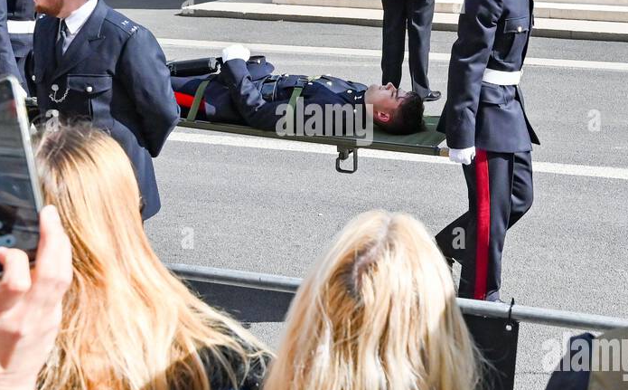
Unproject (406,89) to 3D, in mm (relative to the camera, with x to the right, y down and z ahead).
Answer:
(852, -976, 10924)

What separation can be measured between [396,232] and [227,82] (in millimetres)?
5070

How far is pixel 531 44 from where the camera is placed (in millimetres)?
12716

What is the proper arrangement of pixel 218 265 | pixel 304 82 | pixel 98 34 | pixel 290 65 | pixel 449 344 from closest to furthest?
pixel 449 344, pixel 98 34, pixel 218 265, pixel 304 82, pixel 290 65

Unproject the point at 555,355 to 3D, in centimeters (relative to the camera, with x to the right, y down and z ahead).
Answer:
(102, 67, 501)

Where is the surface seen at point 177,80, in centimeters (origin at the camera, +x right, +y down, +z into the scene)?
(-87, -72, 753)

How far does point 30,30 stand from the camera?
7.42 m

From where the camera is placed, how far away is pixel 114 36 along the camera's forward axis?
4789 mm

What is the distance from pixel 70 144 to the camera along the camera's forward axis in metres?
2.52

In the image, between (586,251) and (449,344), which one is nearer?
(449,344)

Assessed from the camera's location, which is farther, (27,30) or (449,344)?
(27,30)

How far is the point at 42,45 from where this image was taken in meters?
4.99

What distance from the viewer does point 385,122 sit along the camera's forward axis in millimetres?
6898

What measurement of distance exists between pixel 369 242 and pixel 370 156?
622cm

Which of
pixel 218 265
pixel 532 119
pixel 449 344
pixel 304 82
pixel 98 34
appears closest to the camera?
pixel 449 344

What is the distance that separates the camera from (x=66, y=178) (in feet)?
7.97

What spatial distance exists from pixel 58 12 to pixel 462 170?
3.78 meters

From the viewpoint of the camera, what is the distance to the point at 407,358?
2.16 m

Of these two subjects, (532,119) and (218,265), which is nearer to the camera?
(218,265)

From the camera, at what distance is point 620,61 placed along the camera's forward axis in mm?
11833

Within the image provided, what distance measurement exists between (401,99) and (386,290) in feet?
15.9

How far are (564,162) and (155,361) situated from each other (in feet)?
20.0

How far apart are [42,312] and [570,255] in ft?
16.0
